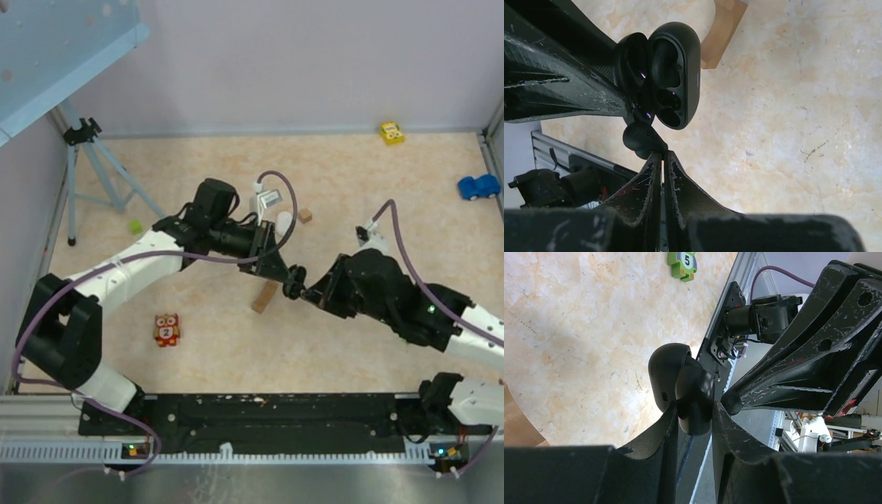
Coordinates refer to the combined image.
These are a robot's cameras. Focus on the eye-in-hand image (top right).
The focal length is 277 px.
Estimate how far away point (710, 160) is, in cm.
34.8
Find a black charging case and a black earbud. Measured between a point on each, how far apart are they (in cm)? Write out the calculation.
Black charging case: pixel (676, 72), depth ≈ 14.3 cm
Black earbud: pixel (640, 139), depth ≈ 14.8 cm
Gap in the image plane ≈ 3.9 cm
Depth gap = 14.8 - 14.3 = 0.5 cm
Straight-line distance = √(gap in the image plane² + depth gap²) = √(3.9² + 0.5²) = 3.9 cm
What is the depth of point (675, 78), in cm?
14.4
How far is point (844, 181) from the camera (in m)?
0.249
